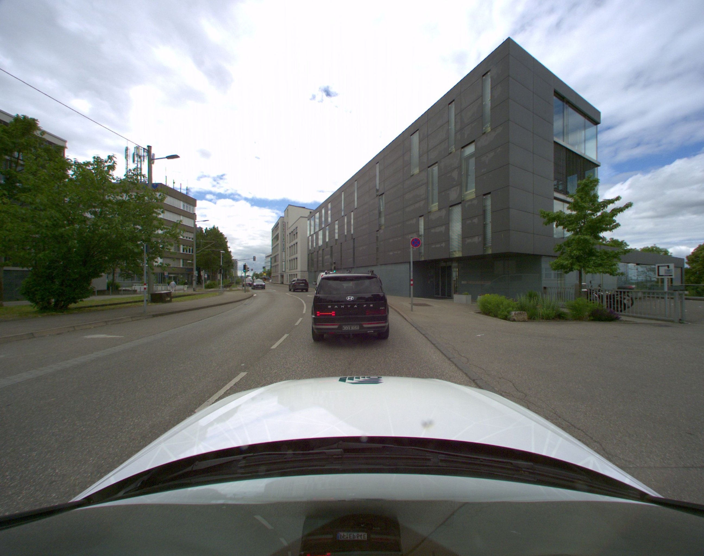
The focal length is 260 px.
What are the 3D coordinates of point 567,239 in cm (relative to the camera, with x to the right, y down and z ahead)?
(762, -131, 951)

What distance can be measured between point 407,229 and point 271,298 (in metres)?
12.5

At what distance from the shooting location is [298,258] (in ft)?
190

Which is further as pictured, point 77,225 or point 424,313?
point 77,225

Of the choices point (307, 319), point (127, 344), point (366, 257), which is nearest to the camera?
point (127, 344)

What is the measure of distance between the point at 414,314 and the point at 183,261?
67031 millimetres

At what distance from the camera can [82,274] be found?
11.1 meters

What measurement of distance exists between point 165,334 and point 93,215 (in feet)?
21.2

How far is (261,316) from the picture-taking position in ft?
38.0

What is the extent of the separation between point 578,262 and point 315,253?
38.5 m

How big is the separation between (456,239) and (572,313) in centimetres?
774

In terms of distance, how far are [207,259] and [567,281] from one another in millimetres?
58776

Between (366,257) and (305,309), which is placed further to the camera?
(366,257)

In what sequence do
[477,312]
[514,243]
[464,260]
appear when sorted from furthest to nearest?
[464,260], [514,243], [477,312]

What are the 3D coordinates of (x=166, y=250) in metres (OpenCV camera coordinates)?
(-10.12, -1.37, 13.99)

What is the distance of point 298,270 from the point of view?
5755 centimetres

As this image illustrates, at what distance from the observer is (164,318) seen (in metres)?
11.0

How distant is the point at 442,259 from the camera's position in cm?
1852

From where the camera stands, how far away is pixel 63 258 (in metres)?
10.7

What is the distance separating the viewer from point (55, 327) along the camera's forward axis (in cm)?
786

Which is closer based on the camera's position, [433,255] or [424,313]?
[424,313]

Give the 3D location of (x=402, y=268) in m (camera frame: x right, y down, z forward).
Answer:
(3.71, -0.64, 21.23)

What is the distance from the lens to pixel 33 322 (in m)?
8.50
